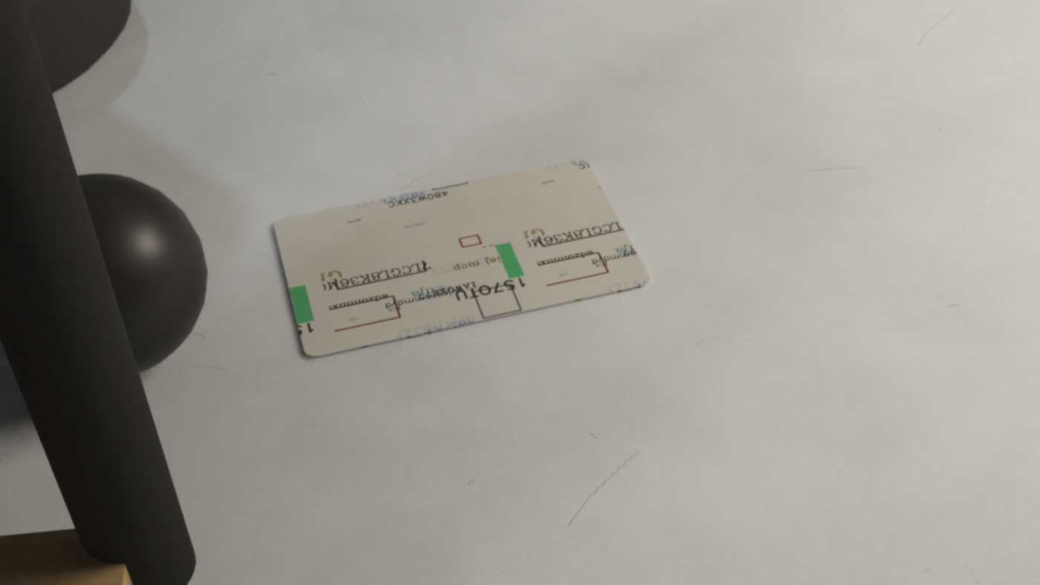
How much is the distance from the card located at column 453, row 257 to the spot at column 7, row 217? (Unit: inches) 6.0 in.
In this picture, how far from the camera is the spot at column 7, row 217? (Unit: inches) 8.2 in.
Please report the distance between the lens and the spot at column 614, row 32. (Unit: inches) 16.8 in.
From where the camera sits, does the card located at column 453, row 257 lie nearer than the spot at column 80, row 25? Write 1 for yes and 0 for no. 1
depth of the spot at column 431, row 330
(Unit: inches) 12.9 in.
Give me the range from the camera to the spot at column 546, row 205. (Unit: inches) 14.3 in.
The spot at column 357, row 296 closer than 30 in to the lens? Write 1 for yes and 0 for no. 1
